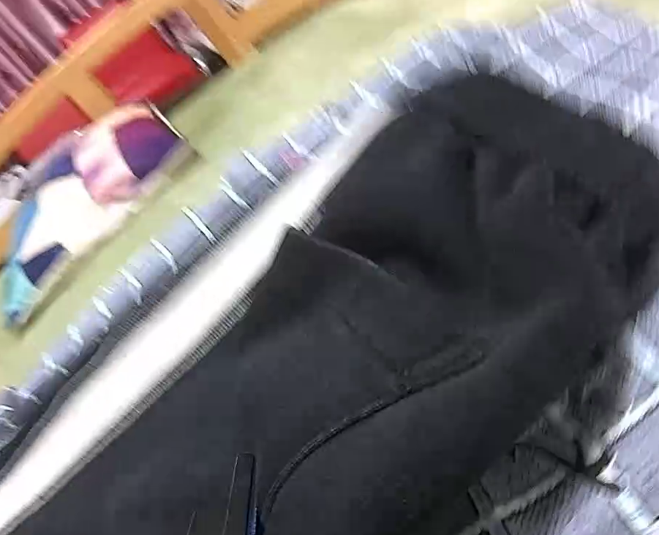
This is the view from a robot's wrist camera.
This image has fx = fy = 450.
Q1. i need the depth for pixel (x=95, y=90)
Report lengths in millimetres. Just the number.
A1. 734

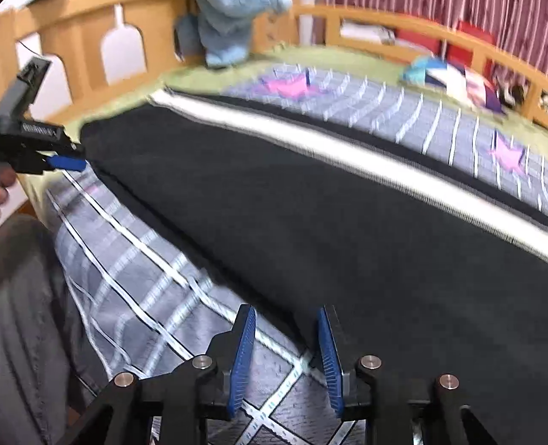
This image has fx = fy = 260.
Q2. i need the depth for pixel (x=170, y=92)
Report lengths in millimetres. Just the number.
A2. 418

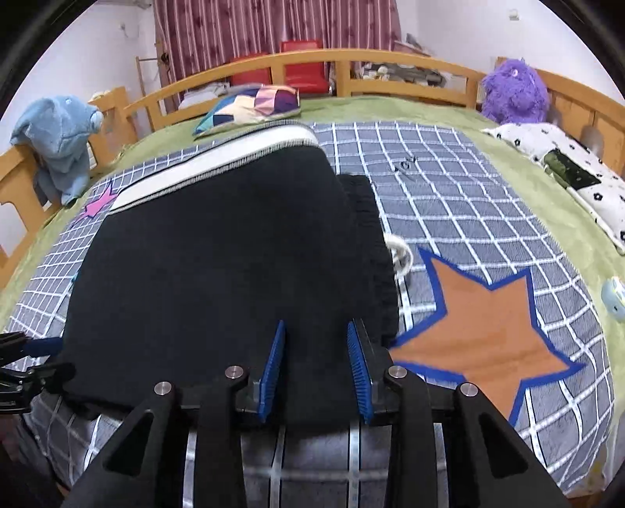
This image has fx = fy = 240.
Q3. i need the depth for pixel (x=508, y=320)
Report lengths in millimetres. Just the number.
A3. 146

